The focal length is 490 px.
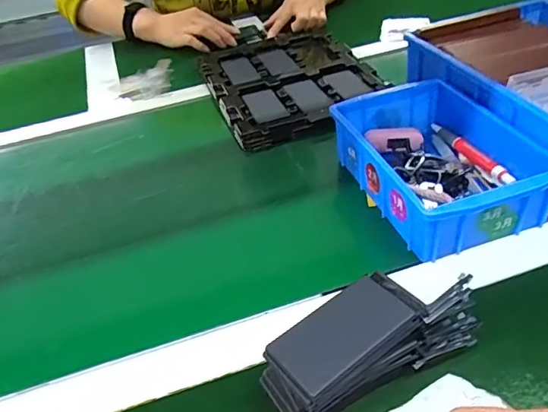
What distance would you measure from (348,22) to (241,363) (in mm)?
862

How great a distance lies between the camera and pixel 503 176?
45.3 cm

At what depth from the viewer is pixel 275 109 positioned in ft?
2.03

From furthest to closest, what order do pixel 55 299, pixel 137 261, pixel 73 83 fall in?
1. pixel 73 83
2. pixel 137 261
3. pixel 55 299

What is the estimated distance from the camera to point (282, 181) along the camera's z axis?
53.5cm

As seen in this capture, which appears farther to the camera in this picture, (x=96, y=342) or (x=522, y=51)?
(x=522, y=51)

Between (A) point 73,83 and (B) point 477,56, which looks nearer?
(B) point 477,56

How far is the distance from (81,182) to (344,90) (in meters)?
0.35

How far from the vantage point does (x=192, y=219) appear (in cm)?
52.4

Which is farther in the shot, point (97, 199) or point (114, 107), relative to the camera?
point (114, 107)

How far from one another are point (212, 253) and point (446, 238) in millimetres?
235

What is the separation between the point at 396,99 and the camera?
0.52 meters

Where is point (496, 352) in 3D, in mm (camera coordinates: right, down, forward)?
(154, 101, 341)

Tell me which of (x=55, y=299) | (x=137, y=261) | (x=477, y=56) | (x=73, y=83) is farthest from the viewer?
(x=73, y=83)

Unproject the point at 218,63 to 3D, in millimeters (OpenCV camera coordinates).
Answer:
(-82, -212, 733)

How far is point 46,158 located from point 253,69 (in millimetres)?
305

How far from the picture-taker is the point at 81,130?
0.67 meters

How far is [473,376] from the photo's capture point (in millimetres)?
328

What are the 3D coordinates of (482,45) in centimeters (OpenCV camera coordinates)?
(26.7, -20.5, 63.2)

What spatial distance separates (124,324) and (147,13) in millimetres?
580

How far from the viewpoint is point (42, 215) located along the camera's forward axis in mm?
517

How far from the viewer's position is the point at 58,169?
591 mm

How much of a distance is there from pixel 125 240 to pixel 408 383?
0.31 m
